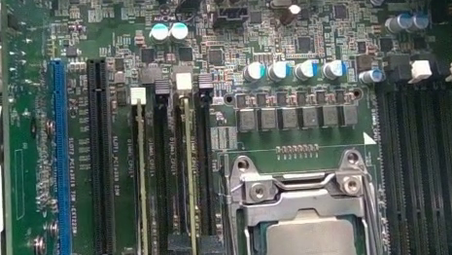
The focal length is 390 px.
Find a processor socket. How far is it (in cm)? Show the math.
Pixel: (309, 250)
Endpoints: (266, 253), (356, 253)
Size in pixels = 356 − 266 = 90 px
Real size ≈ 4.3 cm
Distance = focal length × real size ÷ size in pixels = 390 × 4.3 ÷ 90 = 18.6 cm
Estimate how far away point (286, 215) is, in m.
0.18
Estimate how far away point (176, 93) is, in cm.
17.9
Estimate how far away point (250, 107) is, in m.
0.19
